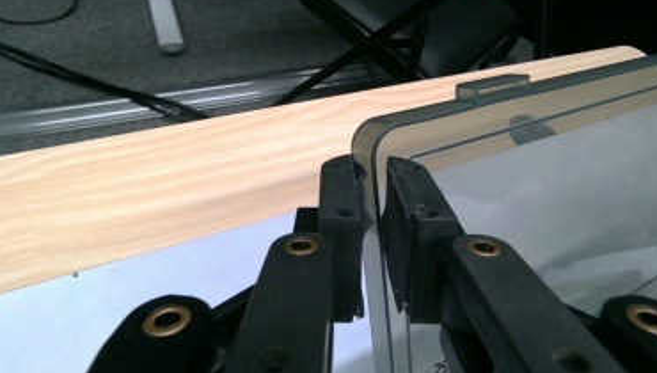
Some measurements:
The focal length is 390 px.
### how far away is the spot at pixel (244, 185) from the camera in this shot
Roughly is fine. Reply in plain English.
Somewhere near 26 cm.

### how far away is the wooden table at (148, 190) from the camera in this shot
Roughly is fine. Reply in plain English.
Somewhere near 24 cm.

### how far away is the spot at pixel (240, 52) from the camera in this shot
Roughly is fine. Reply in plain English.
Somewhere near 123 cm.

